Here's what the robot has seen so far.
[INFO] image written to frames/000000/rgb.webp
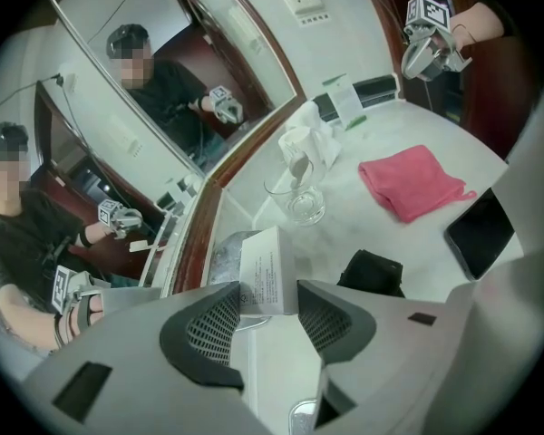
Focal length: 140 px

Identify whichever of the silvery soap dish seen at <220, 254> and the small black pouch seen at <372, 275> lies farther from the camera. The silvery soap dish
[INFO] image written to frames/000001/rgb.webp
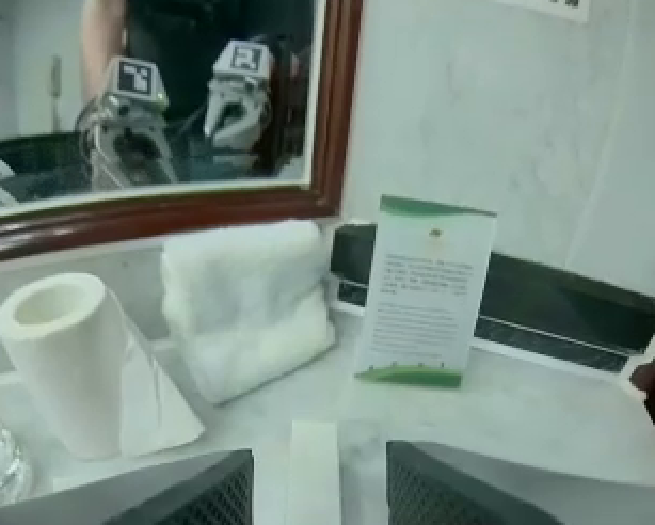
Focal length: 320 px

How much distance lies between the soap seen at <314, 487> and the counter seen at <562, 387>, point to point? 10.6 in
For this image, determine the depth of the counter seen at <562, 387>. 10.3 in
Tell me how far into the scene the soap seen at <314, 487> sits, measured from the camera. 5.2 in
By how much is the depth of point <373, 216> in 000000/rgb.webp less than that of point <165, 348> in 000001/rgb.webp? 2.9 in
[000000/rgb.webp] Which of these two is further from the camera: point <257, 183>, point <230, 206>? Point <257, 183>
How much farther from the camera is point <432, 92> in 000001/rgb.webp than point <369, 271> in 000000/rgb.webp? 5.4 in
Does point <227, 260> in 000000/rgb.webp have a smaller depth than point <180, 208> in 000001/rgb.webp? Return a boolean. True
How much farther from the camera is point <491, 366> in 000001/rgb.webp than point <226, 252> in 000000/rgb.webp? 5.1 in
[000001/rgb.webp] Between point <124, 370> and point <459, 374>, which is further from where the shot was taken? Point <459, 374>
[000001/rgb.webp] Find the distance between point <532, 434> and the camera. 8.4 in
